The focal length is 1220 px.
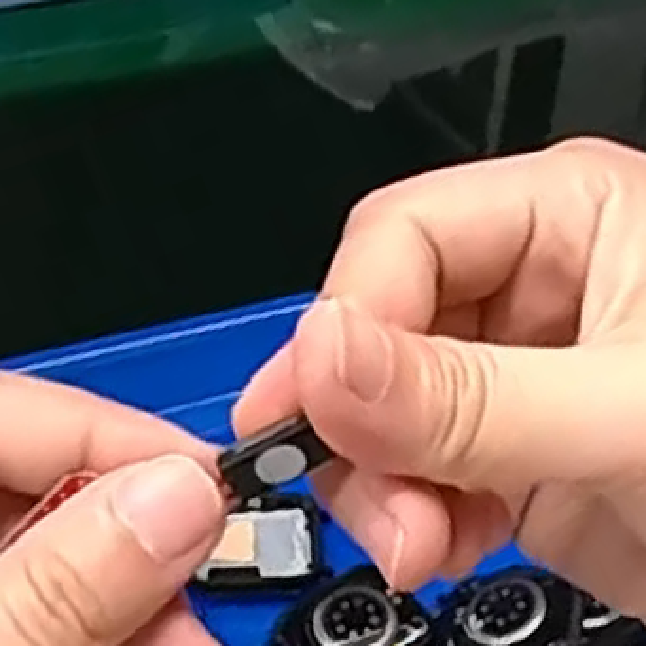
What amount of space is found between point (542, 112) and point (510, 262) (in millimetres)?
1713

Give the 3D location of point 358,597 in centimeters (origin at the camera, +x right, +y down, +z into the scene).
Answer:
(1.1, 8.2, 37.0)

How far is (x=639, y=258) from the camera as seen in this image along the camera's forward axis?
18.7 centimetres

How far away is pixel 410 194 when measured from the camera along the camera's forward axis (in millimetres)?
186

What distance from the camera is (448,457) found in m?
0.163

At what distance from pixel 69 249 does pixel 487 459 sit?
0.972 m

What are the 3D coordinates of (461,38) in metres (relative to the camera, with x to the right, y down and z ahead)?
(0.097, -0.199, 0.844)

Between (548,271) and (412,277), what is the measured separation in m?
0.026

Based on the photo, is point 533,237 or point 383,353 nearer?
point 383,353

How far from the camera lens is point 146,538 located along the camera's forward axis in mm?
160

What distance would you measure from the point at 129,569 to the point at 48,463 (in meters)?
0.019

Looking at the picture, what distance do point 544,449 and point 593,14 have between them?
74.8 centimetres

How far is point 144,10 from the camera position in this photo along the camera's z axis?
78.7cm

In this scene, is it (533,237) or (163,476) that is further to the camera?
(533,237)

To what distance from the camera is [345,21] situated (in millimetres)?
822

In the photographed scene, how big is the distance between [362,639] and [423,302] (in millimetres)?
209

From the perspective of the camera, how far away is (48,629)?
150 millimetres

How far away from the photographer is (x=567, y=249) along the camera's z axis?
189 mm

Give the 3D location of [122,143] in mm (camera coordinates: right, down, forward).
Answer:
(-174, -157, 1071)

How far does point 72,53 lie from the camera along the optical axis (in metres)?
0.771
